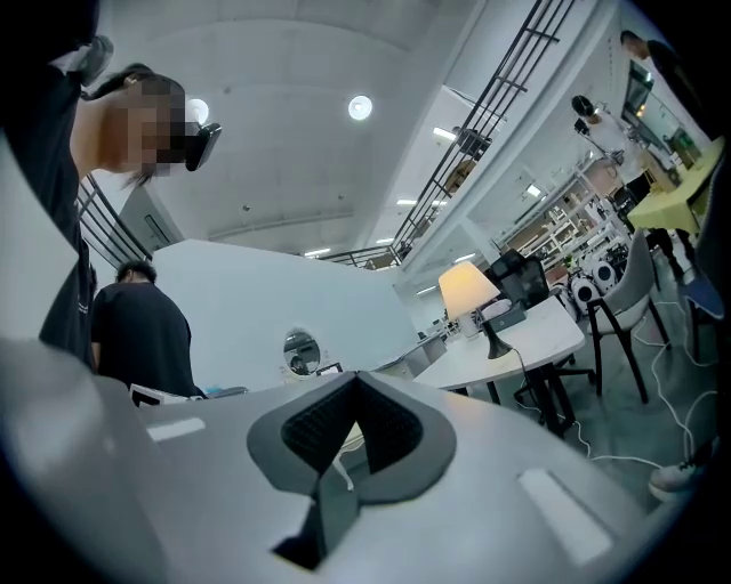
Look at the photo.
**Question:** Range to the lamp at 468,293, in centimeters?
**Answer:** 53.0 centimeters.

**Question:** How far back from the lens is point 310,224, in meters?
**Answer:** 5.901 meters.

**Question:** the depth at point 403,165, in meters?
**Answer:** 4.609 meters.

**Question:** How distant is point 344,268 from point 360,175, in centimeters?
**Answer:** 382.5 centimeters.

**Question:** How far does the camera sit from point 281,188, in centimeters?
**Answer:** 445.9 centimeters.

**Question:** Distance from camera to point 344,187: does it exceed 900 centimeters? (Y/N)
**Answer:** N.

